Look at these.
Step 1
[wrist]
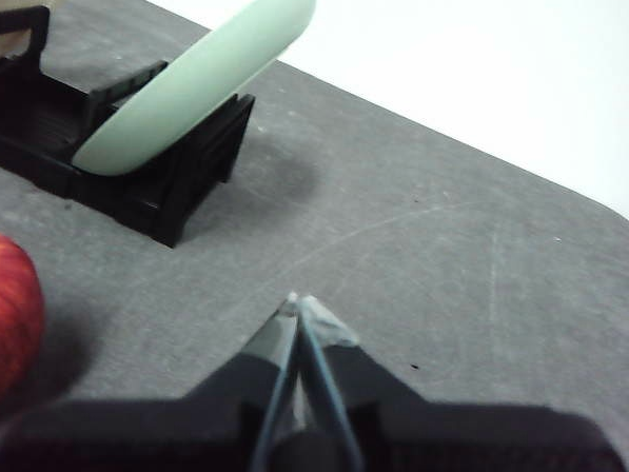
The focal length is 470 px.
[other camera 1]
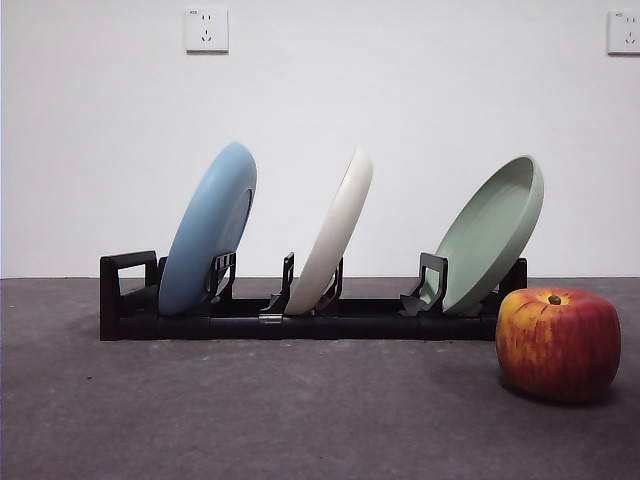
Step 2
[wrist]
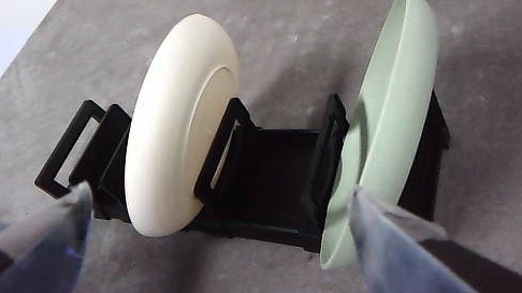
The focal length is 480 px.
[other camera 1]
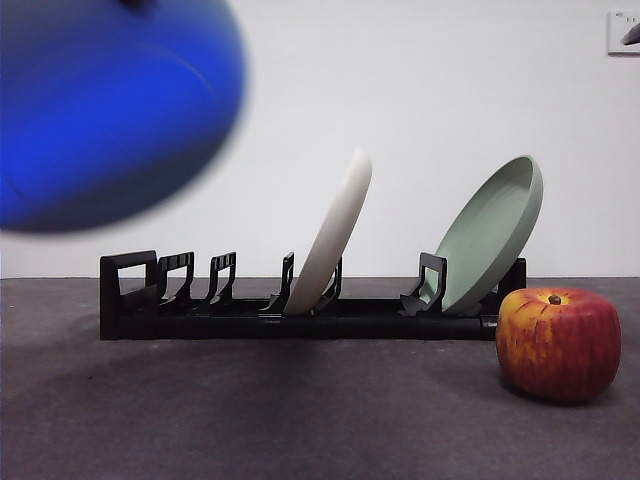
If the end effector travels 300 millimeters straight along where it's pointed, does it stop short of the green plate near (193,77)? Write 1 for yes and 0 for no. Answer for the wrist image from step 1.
0
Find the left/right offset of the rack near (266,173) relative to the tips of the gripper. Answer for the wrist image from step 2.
45 millimeters right or so.
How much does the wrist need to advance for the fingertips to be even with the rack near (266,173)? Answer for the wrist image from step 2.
Around 308 millimeters forward.
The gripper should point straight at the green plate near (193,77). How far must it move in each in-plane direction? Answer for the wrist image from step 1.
Approximately 52 millimeters left and 52 millimeters up.
